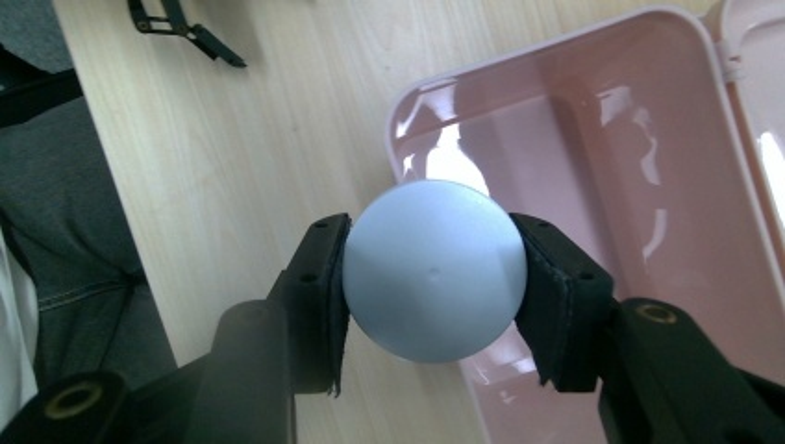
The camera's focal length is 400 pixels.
- the smooth white ball real width (centimeters): 4.0
- the smooth white ball z-depth (centimeters): 8.5
